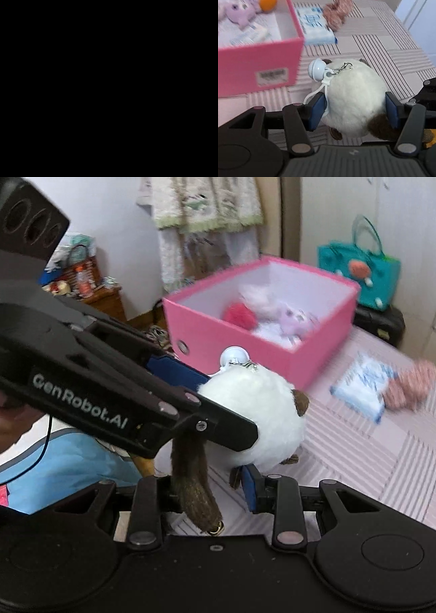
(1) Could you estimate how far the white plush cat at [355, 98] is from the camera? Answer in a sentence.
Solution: The depth of the white plush cat at [355, 98] is 0.144m.
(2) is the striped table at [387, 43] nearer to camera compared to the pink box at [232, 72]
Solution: no
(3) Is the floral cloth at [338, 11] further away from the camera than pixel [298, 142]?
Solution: yes
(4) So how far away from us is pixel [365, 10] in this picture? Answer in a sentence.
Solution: Pixel [365, 10] has a depth from the camera of 0.521m.
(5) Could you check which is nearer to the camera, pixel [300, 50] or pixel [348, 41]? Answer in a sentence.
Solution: Between pixel [300, 50] and pixel [348, 41], the one that comes first in depth is pixel [300, 50].
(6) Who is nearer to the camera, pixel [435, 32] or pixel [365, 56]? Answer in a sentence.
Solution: Comparing pixel [435, 32] and pixel [365, 56], the smaller distance from the camera belongs to pixel [365, 56].
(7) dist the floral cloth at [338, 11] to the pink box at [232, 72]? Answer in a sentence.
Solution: The actual distance between the floral cloth at [338, 11] and the pink box at [232, 72] is close to 0.268m.
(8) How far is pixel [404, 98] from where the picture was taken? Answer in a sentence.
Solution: Seen from the camera, pixel [404, 98] lies at a depth of 0.356m.
